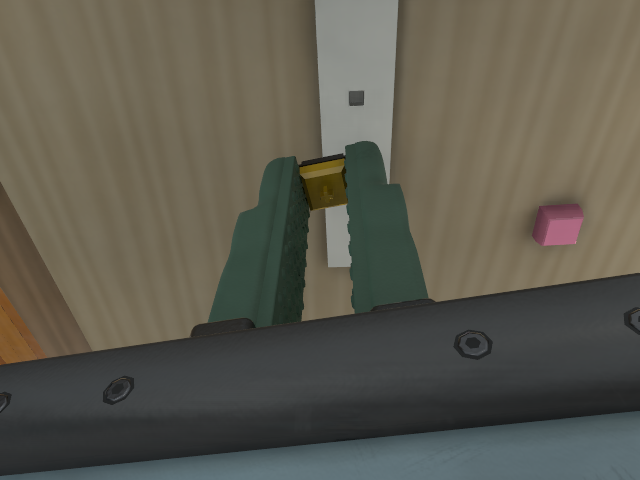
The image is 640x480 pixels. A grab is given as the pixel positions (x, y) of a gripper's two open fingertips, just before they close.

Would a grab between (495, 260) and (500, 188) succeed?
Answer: No

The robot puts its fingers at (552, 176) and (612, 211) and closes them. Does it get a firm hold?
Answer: No

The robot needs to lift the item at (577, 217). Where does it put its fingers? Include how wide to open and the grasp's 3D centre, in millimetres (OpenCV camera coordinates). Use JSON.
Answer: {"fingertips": [[513, 223], [597, 220]], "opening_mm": 40, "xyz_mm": [115, -9, 222]}

